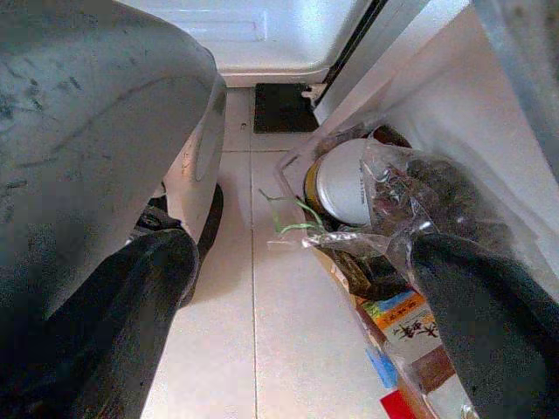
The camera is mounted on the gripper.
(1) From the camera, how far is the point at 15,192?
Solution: 6.5 cm
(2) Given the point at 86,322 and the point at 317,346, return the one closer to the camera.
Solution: The point at 86,322
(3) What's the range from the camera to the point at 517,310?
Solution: 6.4 cm
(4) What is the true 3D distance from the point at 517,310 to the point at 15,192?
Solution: 9.5 cm
